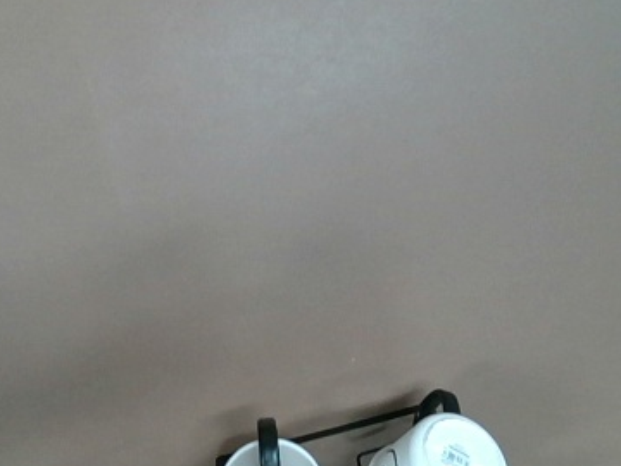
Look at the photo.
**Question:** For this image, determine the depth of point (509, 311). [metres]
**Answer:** I'd estimate 0.681 m.

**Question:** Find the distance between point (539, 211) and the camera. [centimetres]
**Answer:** Depth: 67.0 cm.

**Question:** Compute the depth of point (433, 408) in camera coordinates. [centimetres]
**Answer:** Roughly 63.3 cm from the viewpoint.

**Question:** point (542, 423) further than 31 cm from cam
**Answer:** yes

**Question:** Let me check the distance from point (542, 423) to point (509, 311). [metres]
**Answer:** Around 0.126 m.

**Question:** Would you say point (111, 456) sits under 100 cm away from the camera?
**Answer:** yes

